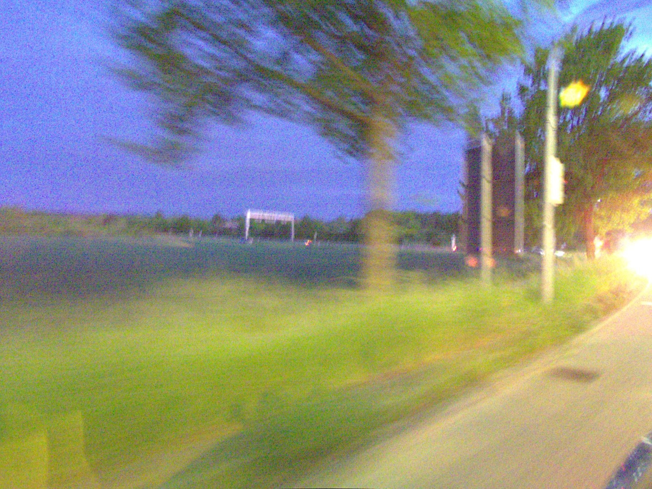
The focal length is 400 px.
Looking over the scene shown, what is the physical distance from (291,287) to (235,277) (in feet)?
22.6

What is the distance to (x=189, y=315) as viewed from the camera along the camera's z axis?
1447 cm

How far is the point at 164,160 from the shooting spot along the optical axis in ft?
22.8

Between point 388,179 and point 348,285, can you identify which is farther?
point 348,285

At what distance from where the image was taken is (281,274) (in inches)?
1260

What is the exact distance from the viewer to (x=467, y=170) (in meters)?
10.7

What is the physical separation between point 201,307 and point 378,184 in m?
12.1

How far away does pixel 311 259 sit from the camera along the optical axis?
52.7 m

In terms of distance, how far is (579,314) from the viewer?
685cm

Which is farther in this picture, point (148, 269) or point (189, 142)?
point (148, 269)

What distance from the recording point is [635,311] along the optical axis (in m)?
9.30

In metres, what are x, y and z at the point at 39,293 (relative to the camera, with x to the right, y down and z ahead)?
(-13.69, 2.25, 19.49)

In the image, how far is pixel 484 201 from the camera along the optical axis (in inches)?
390

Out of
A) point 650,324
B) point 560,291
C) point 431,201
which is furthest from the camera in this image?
point 560,291

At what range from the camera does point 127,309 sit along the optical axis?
50.0ft

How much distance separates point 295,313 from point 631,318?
34.2 feet

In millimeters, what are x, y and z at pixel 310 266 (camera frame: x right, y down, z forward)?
(-1511, 2095, 40669)

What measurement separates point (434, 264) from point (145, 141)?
132 feet

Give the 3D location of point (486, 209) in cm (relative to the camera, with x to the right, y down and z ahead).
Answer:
(392, -82, 981)

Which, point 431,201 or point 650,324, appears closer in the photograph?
point 431,201

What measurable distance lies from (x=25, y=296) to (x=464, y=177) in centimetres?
1873

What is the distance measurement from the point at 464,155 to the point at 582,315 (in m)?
4.91

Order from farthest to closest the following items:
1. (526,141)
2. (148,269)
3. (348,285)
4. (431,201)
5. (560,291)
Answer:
(148,269) → (348,285) → (526,141) → (560,291) → (431,201)
